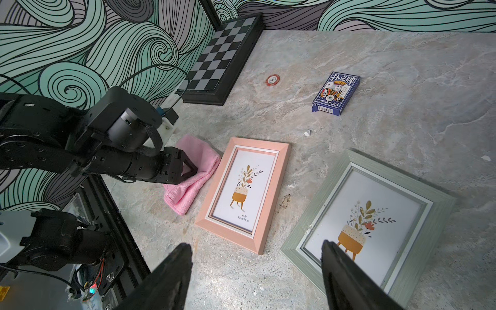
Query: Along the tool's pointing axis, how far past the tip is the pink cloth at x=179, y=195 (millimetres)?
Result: Roughly 245 mm.
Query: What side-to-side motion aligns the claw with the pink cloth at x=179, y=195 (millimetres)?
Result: Probably 161 mm to the left.
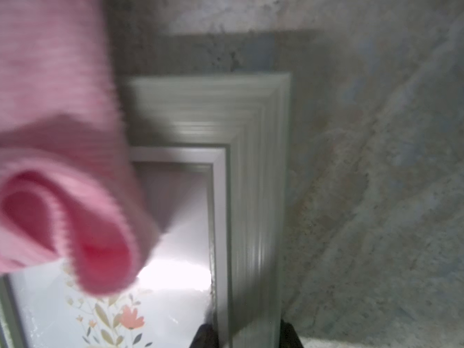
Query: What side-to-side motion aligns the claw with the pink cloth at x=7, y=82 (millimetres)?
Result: Probably 60 mm to the left.
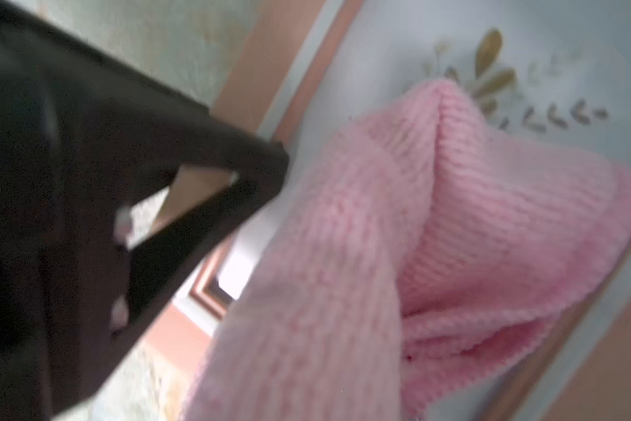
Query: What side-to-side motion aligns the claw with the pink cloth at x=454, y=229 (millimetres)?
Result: Probably 37 mm to the right.
